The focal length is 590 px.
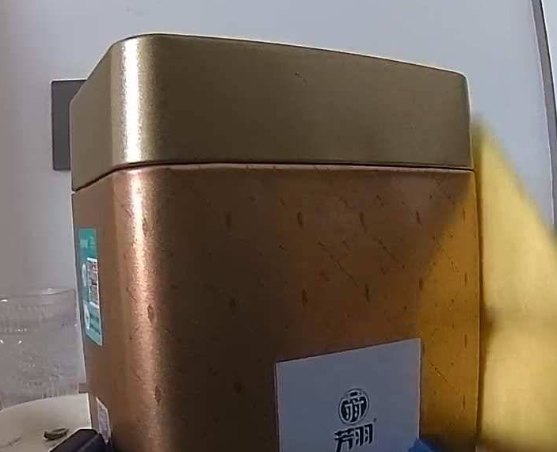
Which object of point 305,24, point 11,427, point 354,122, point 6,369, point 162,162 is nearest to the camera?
point 162,162

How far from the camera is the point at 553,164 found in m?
0.74

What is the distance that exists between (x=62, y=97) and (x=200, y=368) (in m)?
0.46

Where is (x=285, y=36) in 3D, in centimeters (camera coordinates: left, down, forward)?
(-0.9, -19.6, 60.3)

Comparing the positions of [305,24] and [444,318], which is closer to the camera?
[444,318]

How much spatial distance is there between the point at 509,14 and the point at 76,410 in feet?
2.27

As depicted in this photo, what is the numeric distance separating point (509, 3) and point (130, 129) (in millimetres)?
758

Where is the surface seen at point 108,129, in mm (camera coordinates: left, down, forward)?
(32, -19, 110)

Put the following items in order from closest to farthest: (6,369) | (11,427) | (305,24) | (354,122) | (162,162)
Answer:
1. (162,162)
2. (354,122)
3. (11,427)
4. (6,369)
5. (305,24)

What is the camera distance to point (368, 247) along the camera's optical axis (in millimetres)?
129

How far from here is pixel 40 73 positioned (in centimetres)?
50.9

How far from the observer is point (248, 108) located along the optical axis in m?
0.11

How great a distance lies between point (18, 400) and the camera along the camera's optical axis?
40.8 cm

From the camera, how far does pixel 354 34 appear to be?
24.93 inches

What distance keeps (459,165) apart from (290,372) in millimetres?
64

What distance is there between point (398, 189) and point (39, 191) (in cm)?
44.4

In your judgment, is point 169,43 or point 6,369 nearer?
point 169,43

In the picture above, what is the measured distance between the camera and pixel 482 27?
2.311 ft

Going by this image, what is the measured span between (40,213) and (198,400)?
443 millimetres

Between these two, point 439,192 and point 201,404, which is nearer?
point 201,404

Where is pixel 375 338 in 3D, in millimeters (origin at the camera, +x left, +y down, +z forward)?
(-21, 24, 129)

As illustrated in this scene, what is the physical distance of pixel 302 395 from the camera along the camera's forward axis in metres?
0.12

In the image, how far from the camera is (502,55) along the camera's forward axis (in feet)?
2.35
